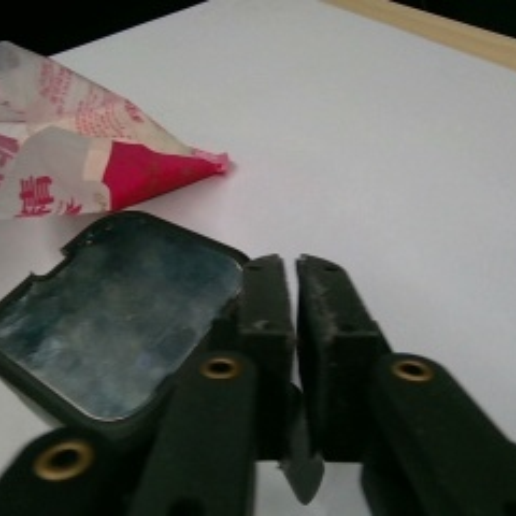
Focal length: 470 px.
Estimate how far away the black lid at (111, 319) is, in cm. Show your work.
Actual span ≈ 7.1 cm
Endpoints: (44, 407), (182, 228)
Span in the image = sqrt((182 - 44)^2 + (407 - 228)^2) = 226 px
Distance from the camera = focal length * actual span / span in the image = 470 * 7.1 / 226 = 14.8 cm
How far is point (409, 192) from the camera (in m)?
0.295
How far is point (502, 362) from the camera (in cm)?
21.1
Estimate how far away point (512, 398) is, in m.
0.199
